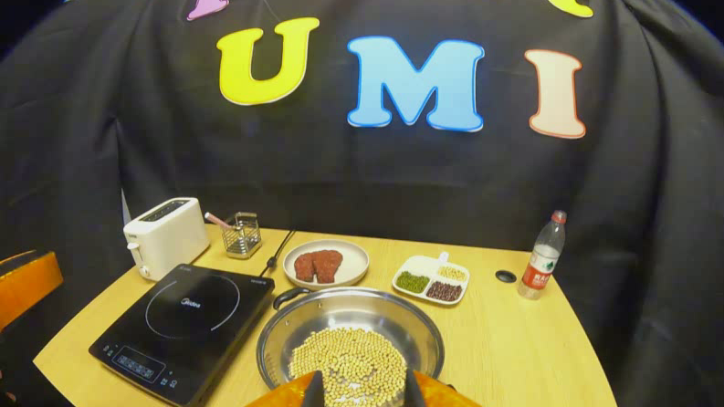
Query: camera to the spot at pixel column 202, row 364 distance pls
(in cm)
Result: 32.2 cm.
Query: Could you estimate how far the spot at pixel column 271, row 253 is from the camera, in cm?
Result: 76.7 cm.
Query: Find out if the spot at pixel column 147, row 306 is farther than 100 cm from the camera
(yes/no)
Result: No.
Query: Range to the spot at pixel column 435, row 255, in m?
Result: 0.758 m.
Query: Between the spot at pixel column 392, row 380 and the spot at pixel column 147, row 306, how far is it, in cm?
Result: 49.0 cm.
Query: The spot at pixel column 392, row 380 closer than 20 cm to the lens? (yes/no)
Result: No.
